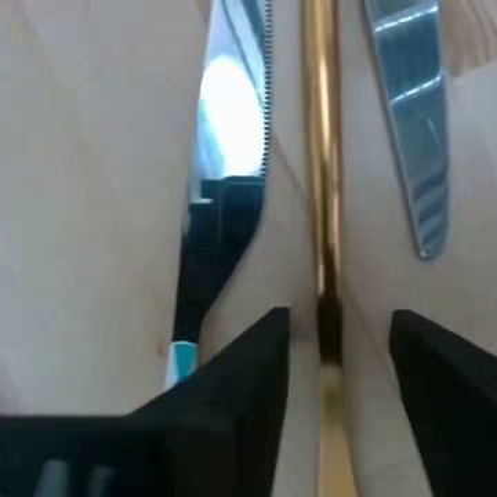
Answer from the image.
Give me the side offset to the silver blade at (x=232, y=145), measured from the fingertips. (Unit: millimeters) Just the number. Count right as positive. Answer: -25
